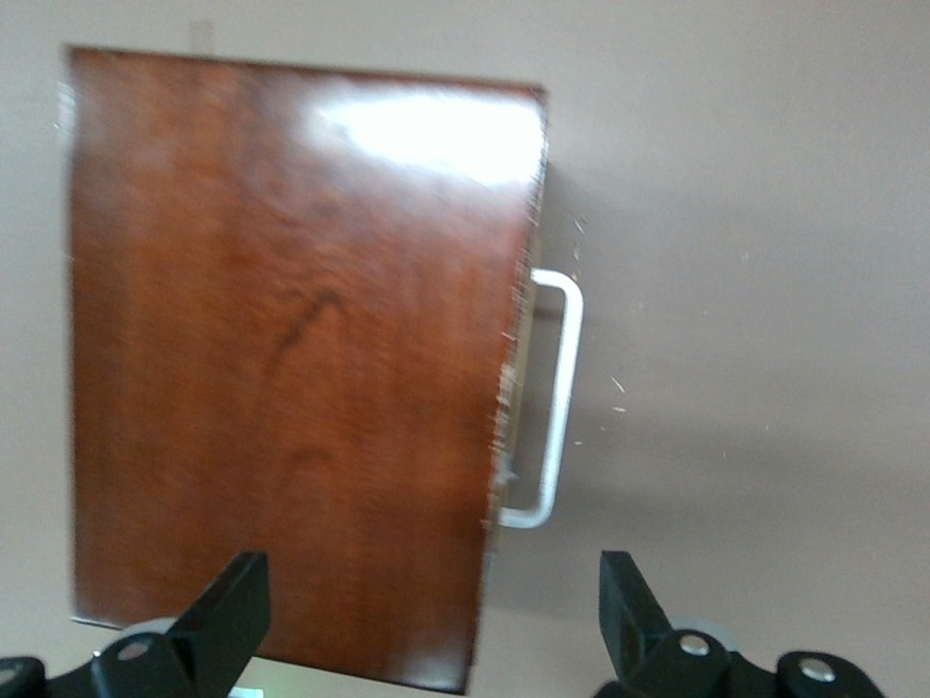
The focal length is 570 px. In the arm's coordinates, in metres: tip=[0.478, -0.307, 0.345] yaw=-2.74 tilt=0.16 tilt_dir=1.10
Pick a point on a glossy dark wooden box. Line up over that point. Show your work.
Glossy dark wooden box: pixel (291, 378)
Going straight down, the gripper lands at: (483, 419)
Offset right in the picture ≈ -0.107 m
Offset up in the picture ≈ 0.022 m
Picture right, in the arm's axes = (cos(yaw), sin(yaw)) = (cos(-2.74), sin(-2.74)) = (-0.920, -0.391)
Picture up, in the arm's axes = (-sin(yaw), cos(yaw)) = (0.391, -0.920)
Move = offset right · picture right + offset up · picture up = -0.107 · (-0.920, -0.391) + 0.022 · (0.391, -0.920) = (0.107, 0.022) m
Goal = tip + move = (0.478, -0.307) + (0.107, 0.022) = (0.585, -0.285) m
Distance to move = √(0.107² + 0.022²) = 0.109 m
Already lined up (within 0.02 m)? 0.109 ≥ 0.02, so no
